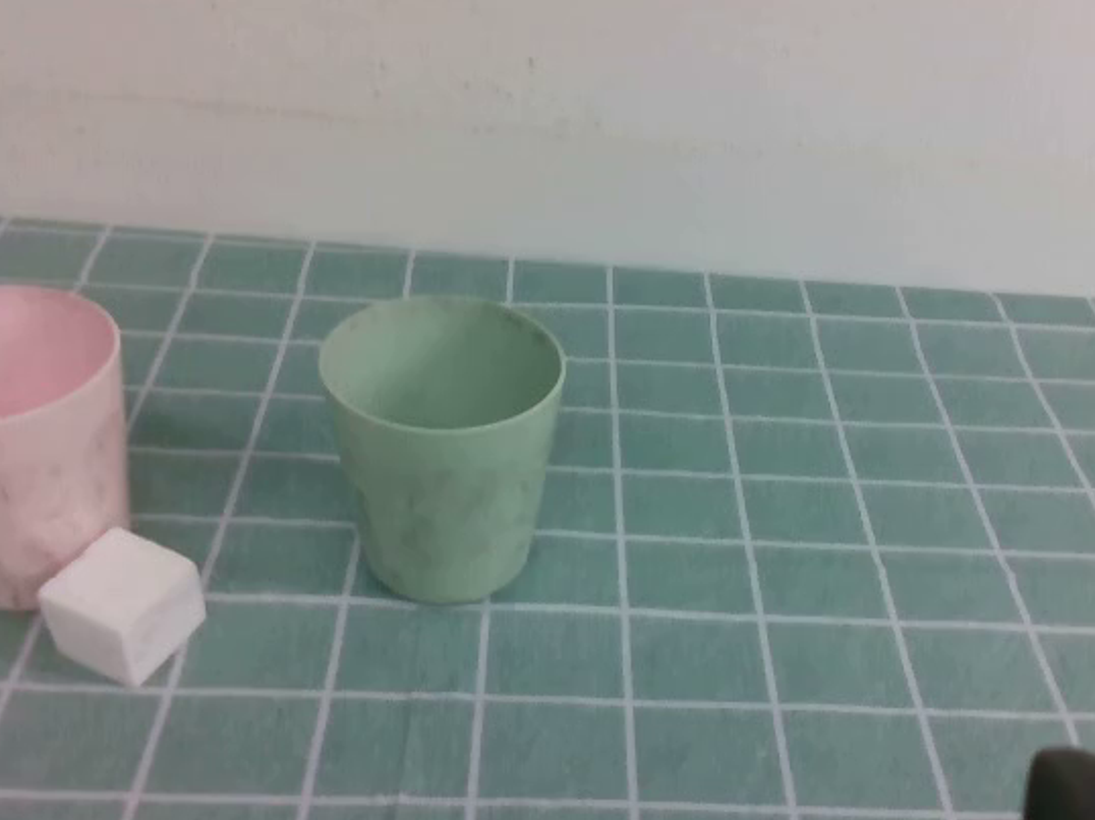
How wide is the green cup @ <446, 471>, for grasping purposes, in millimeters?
around 67 millimeters
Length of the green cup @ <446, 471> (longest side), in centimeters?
around 10.7 centimeters
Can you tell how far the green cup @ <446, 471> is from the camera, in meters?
around 0.378 meters
